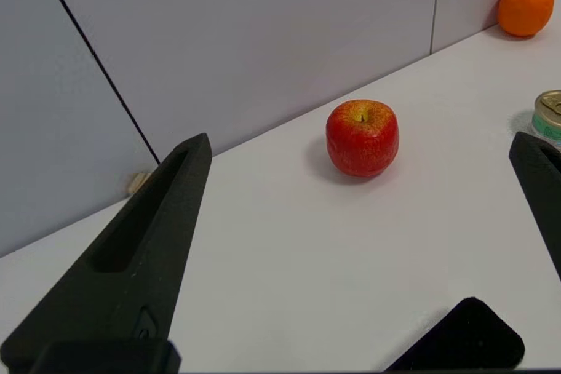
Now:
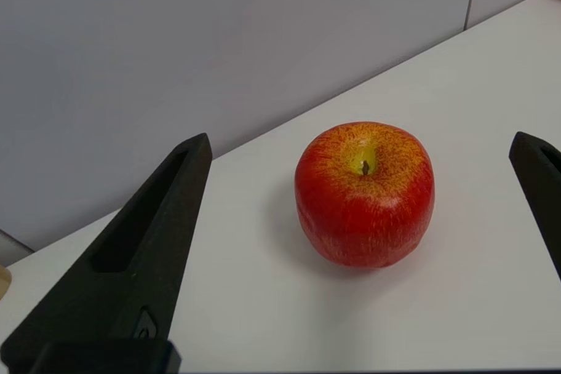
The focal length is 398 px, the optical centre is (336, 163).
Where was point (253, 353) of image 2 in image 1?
[302, 217]
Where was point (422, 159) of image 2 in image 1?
[391, 114]
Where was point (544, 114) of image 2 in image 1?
[472, 103]
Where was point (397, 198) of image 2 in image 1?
[377, 130]
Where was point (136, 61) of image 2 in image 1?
[241, 65]
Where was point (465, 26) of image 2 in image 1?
[430, 52]
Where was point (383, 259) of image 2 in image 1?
[371, 166]
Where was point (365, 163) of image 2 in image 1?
[362, 116]
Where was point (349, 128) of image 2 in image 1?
[354, 101]
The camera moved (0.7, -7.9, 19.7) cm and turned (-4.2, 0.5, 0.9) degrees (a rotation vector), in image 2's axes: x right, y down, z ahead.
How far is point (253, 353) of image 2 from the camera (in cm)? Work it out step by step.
In image 1: (302, 217)
Lens distortion: small
With the camera's turn undone = (302, 217) rotated by (4.2, -0.5, -0.9) degrees = (299, 188)
Disparity in y = 188 − 353 = -165 px
Pixels from centre = 188 − 163 = 25 px
Depth = (focal length × move down − pixels from centre × move ahead) ÷ disparity = (398 × (-7.9) − 25 × 19.7) ÷ (-165) = (-3144.2 − 492.5) ÷ (-165) = -3636.7 ÷ (-165) = 22.0 cm
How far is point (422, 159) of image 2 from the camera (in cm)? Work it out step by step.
In image 1: (391, 114)
Lens distortion: small
With the camera's turn undone = (391, 114) rotated by (4.2, -0.5, -0.9) degrees = (387, 83)
Disparity in y = 83 − 159 = -76 px
Pixels from centre = 83 − 163 = -80 px
Depth = (focal length × move down − pixels from centre × move ahead) ÷ disparity = (398 × (-7.9) − (-80) × 19.7) ÷ (-76) = (-3144.2 − (-1576)) ÷ (-76) = -1568.2 ÷ (-76) = 20.6 cm
